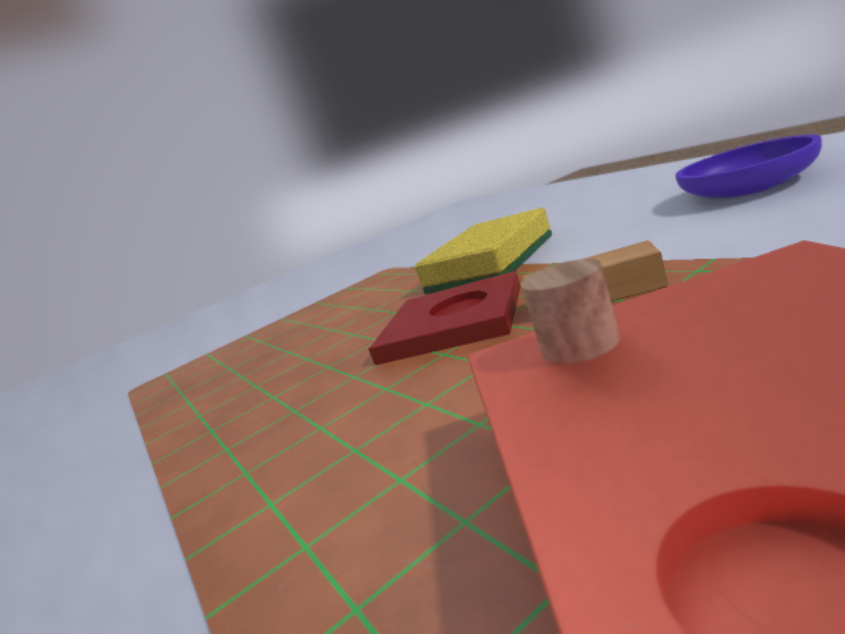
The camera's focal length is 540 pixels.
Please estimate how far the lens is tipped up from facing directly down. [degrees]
74

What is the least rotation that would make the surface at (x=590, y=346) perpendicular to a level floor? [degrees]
0

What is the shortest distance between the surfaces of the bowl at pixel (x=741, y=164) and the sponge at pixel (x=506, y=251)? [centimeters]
10

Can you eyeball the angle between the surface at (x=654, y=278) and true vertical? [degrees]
0

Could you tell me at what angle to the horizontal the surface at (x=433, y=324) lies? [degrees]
0

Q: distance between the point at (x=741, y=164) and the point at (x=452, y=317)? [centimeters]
29

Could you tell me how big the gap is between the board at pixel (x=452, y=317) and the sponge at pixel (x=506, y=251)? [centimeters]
2

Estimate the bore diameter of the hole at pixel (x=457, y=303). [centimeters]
4

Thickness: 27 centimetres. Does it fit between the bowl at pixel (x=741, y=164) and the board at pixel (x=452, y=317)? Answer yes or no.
No.

